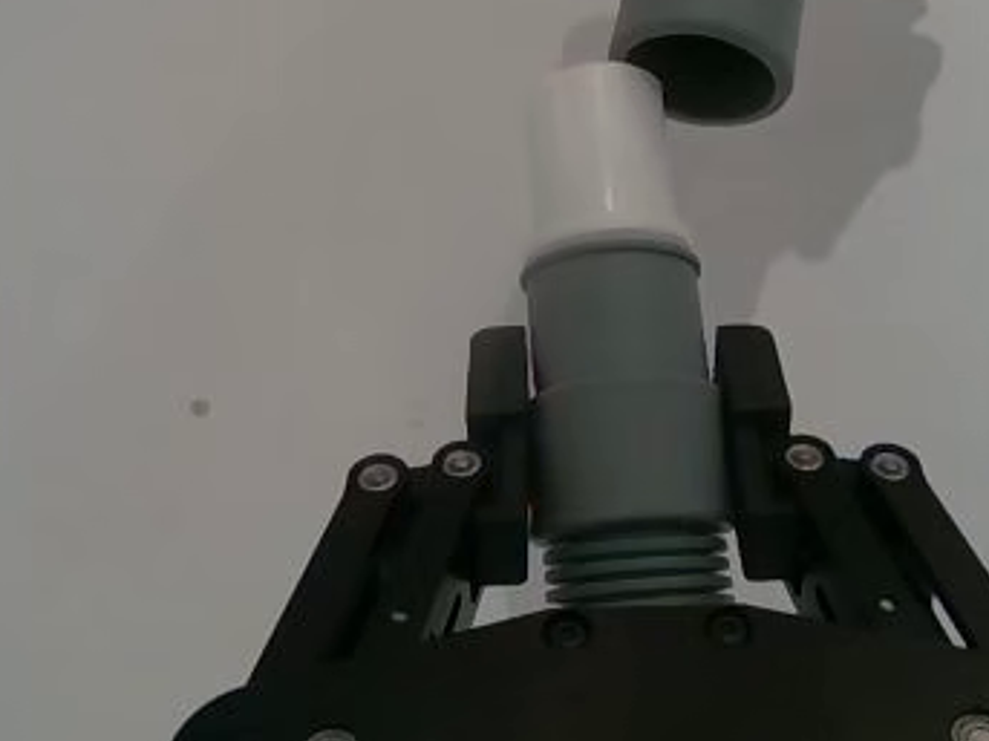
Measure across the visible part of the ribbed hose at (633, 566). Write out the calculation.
Real size ≈ 2.2 cm
Edges: (546, 568), (727, 564)
Apparent size = √((727 − 546)² + (568 − 564)²) = 181 px
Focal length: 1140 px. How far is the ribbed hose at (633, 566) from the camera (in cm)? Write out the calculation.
Distance = focal length × real size / apparent size = 1140 × 2.2 / 181 = 13.9 cm
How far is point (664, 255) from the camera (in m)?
0.152
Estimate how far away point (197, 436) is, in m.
0.256
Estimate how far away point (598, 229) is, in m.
0.151
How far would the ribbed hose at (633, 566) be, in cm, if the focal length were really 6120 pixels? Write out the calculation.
Distance = focal length × real size / apparent size = 6120 × 2.2 / 181 = 74.4 cm
